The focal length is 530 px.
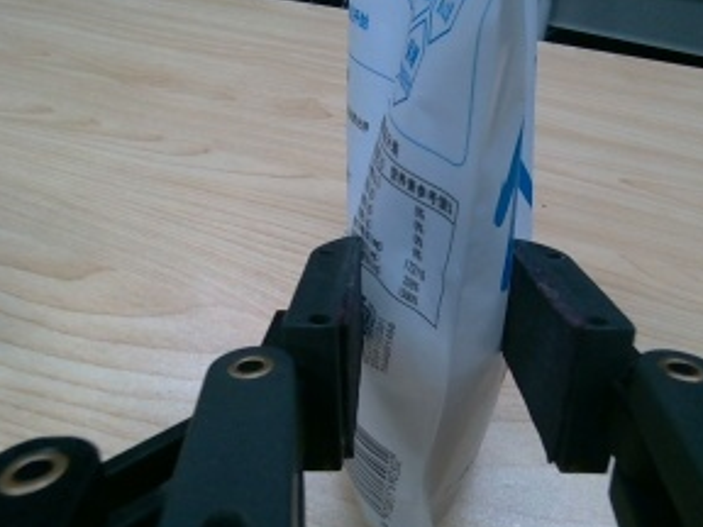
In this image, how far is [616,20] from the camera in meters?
1.361

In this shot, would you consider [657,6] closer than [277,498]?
No

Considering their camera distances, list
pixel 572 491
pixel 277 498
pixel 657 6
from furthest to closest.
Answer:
pixel 657 6, pixel 572 491, pixel 277 498

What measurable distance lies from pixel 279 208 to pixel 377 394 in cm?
16.8

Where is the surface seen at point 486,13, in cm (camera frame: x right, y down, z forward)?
(2.0, -3.7, 7.6)

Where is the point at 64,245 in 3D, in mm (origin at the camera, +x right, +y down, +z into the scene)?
(-130, -8, 251)

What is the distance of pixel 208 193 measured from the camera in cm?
27.5

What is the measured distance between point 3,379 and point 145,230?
85 mm

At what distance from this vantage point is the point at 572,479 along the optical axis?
0.531 feet

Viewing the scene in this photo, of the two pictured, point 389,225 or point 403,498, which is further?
point 403,498

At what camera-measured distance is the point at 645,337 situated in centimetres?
19.9

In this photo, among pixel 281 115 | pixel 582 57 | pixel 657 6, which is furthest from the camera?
pixel 657 6

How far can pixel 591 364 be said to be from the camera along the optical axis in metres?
0.071

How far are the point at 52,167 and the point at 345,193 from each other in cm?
16.1

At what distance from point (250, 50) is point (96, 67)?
0.107m

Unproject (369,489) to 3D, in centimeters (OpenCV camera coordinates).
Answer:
(0.5, 5.5, 12.8)

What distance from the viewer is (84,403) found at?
19.0 cm

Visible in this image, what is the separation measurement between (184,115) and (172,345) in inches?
7.02

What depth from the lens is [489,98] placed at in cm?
8.0

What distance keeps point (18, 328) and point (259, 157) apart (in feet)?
0.465

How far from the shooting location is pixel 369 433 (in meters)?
0.117

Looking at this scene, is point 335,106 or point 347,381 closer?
point 347,381

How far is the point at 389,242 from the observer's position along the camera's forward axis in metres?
0.096
